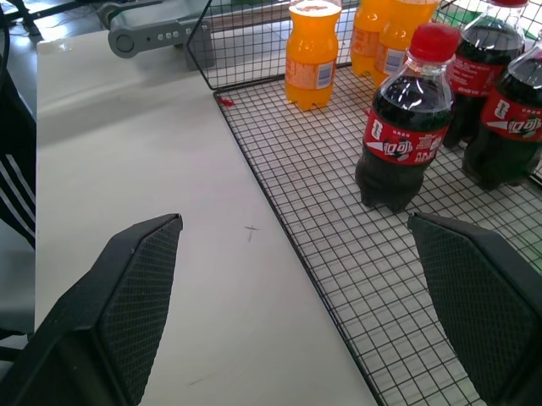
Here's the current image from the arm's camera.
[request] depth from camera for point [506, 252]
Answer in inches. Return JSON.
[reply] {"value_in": 2.7}
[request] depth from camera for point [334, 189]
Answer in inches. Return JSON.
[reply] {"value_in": 13.4}
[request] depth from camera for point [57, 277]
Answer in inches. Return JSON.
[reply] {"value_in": 10.9}
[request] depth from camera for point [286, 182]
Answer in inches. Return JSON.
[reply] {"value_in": 13.7}
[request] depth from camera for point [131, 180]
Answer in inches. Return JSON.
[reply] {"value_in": 13.9}
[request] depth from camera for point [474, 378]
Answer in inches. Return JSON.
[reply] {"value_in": 2.8}
